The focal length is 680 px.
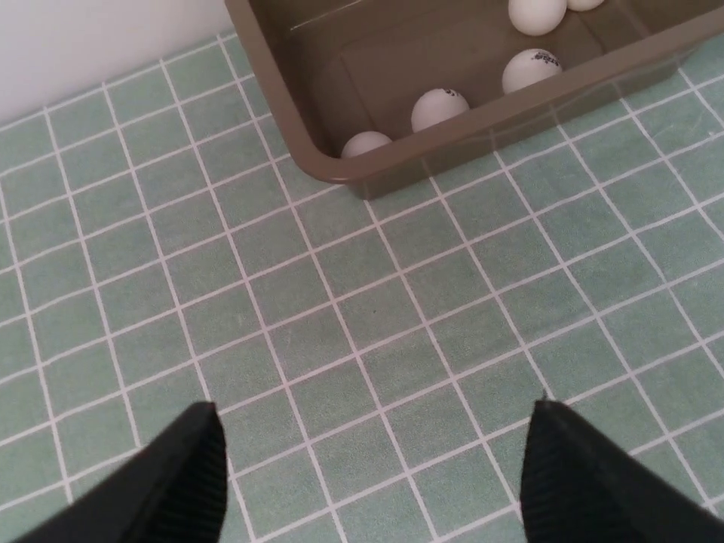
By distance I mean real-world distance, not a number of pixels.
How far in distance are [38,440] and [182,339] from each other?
4.17 inches

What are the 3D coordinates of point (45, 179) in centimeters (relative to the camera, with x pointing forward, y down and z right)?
(50.0, -6.8, -23.1)

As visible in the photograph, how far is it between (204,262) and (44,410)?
5.35 inches

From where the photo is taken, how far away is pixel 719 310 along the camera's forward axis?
0.413 metres

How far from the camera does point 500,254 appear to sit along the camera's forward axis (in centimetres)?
44.1

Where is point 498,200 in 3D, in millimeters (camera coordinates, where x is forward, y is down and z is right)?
(456, -48, 91)

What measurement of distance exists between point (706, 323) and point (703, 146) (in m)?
0.125

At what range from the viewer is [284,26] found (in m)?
0.519

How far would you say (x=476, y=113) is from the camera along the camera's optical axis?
0.380 meters

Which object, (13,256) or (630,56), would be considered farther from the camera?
(13,256)

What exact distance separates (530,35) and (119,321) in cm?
35.2

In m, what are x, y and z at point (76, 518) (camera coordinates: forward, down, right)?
(0.079, 0.029, -0.033)

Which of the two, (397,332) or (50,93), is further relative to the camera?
(50,93)

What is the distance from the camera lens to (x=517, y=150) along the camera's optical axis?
0.469 metres

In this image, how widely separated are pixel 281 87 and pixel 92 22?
185 millimetres

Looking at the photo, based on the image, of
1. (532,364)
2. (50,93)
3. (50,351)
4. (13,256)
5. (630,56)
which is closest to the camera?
(630,56)

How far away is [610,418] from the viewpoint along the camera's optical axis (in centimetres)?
39.5

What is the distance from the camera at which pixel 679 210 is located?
1.445ft

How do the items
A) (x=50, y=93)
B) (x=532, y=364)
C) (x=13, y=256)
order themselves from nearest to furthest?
(x=532, y=364)
(x=13, y=256)
(x=50, y=93)

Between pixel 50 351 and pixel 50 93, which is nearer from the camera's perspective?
pixel 50 351

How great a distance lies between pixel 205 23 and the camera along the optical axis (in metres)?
0.530

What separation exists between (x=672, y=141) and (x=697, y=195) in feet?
0.141

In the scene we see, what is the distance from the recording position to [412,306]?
1.421ft
